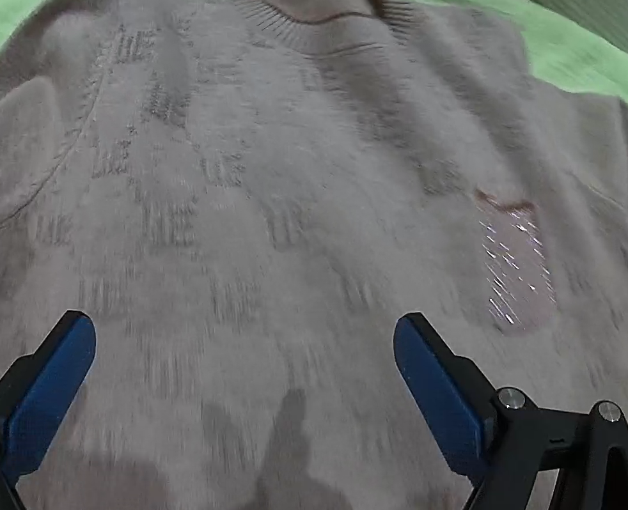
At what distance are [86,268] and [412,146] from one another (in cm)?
18.2

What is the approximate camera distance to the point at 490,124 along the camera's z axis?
25.3 cm

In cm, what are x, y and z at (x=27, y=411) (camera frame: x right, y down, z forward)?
(-5.7, 3.6, 6.3)

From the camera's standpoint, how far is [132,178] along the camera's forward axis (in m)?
0.168

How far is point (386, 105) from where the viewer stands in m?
0.218

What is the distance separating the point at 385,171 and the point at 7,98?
220mm

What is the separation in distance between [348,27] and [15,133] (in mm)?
208

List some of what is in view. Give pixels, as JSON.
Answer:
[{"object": "sweater", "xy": [252, 224]}]

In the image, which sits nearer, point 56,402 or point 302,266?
point 56,402

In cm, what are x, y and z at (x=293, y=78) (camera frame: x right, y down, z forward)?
(-1.0, -10.4, 22.0)

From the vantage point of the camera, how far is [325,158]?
0.674 ft

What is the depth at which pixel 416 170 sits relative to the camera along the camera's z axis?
21.8cm

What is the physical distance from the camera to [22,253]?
145mm

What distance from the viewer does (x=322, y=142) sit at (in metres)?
0.208

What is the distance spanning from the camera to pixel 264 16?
232 mm

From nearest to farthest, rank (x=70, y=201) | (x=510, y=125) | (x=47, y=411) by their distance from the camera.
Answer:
(x=47, y=411) → (x=70, y=201) → (x=510, y=125)

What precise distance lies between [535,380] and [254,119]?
223 mm

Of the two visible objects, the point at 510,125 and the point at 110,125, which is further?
the point at 510,125
